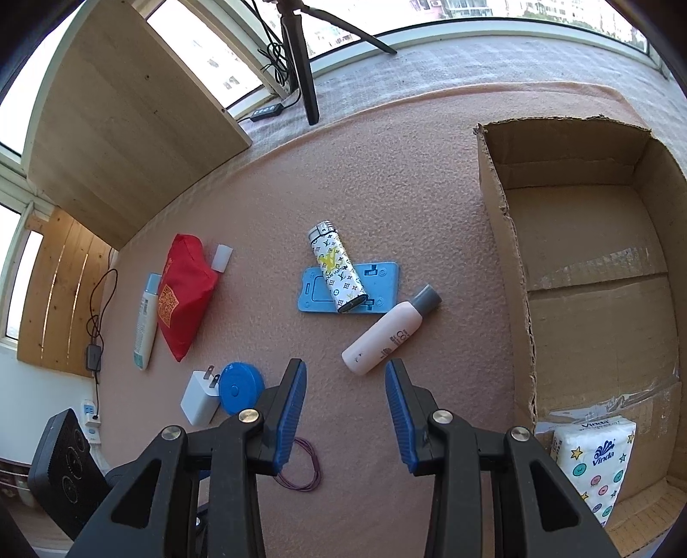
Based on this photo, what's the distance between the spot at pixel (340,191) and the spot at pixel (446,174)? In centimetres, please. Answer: 9.5 cm.
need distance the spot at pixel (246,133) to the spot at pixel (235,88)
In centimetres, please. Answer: 13.0 cm.
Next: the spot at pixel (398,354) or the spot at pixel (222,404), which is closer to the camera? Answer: The spot at pixel (398,354).
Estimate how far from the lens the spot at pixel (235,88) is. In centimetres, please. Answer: 34.8 cm.
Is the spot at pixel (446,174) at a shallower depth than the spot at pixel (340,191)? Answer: Yep.
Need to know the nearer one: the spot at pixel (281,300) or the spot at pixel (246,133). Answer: The spot at pixel (281,300).
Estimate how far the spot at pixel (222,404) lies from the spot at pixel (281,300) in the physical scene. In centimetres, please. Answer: 11.0 cm.
